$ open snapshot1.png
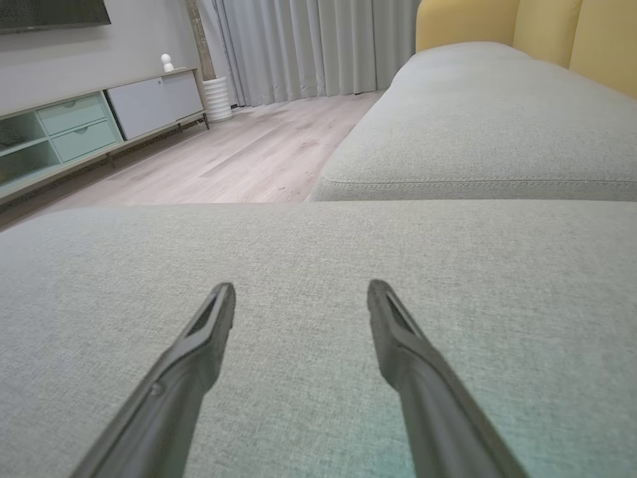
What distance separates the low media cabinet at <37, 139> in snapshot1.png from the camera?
About 1.67 metres from the camera.
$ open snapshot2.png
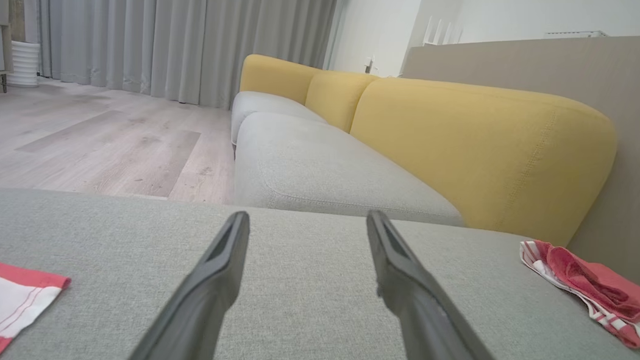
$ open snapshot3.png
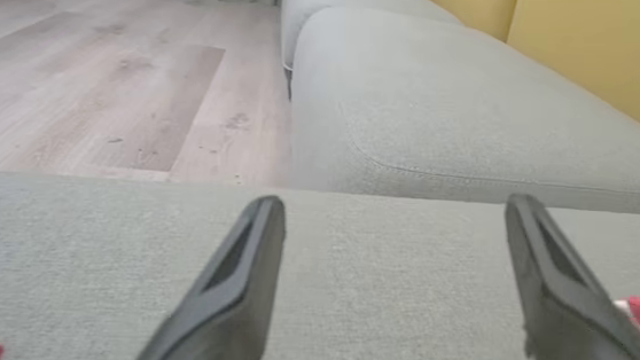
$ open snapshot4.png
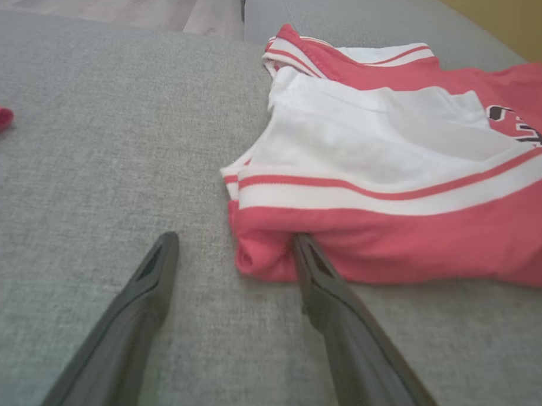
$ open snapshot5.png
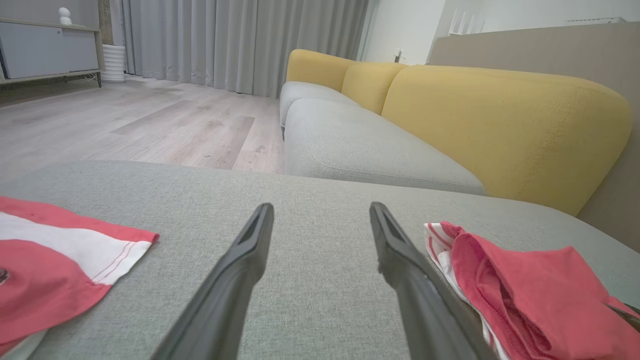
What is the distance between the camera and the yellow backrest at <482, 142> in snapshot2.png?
Approximately 0.84 metres.
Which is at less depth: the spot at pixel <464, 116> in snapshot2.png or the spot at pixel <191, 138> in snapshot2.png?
The nearer one is the spot at pixel <464, 116> in snapshot2.png.
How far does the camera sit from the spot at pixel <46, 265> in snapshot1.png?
Approximately 0.28 metres.
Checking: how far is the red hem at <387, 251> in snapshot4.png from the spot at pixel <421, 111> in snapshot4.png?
About 0.11 metres apart.
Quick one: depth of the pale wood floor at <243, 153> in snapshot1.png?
Approximately 2.03 metres.
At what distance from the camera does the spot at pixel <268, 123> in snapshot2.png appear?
About 1.23 metres from the camera.
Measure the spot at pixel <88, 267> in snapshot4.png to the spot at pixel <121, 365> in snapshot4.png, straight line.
0.04 metres
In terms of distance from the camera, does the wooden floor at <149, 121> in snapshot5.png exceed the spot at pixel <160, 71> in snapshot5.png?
No.
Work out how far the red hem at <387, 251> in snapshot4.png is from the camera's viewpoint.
Around 0.10 metres.
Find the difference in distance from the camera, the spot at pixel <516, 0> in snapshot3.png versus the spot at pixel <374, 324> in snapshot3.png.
The spot at pixel <516, 0> in snapshot3.png is farther by 1.34 metres.
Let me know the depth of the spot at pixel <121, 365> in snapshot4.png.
About 0.05 metres from the camera.
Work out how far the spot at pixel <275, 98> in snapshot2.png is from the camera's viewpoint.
That's 2.39 metres.
